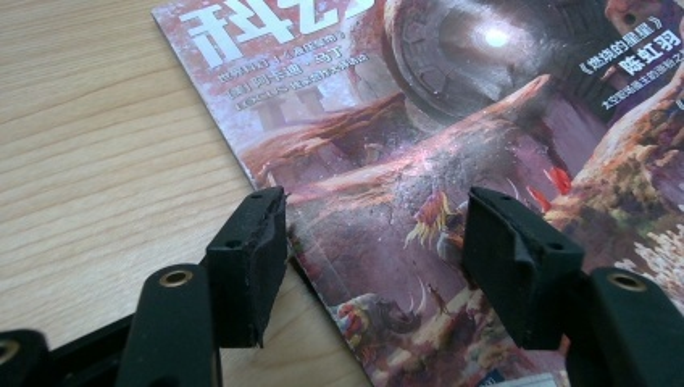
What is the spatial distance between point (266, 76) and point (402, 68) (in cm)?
5.4

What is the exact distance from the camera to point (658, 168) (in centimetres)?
11.7

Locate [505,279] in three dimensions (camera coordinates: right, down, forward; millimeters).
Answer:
(36, 19, 77)

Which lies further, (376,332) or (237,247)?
(376,332)

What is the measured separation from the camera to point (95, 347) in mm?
60

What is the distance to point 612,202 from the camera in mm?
109

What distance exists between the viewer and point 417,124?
125 mm

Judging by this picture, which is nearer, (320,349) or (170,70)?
(320,349)

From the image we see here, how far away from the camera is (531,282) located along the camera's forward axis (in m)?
0.068

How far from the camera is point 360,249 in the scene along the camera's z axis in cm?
9.8

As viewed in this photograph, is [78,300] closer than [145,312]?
No

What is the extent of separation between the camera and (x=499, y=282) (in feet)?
0.262

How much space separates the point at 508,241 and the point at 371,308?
0.124ft

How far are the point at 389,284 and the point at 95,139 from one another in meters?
0.120

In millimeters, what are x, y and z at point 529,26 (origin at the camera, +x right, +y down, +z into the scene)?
(84, -76, 157)

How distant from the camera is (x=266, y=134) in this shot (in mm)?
120

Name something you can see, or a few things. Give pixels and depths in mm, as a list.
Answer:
- magazine (450,152): 119 mm

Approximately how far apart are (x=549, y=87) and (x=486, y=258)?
91mm
